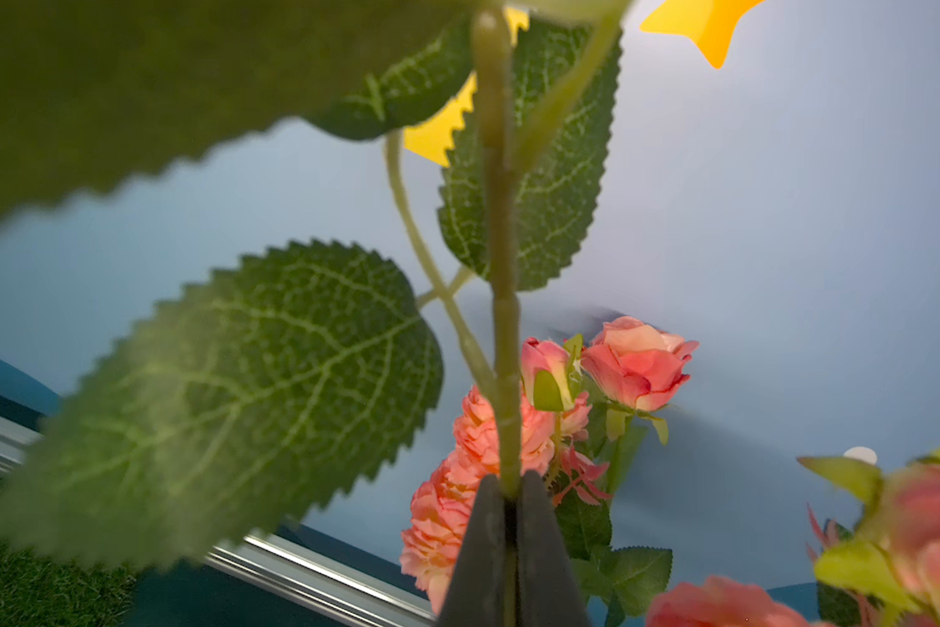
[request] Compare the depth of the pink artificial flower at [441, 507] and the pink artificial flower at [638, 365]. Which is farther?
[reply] pink artificial flower at [638, 365]
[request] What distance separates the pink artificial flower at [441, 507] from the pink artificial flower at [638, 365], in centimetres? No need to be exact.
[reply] 13
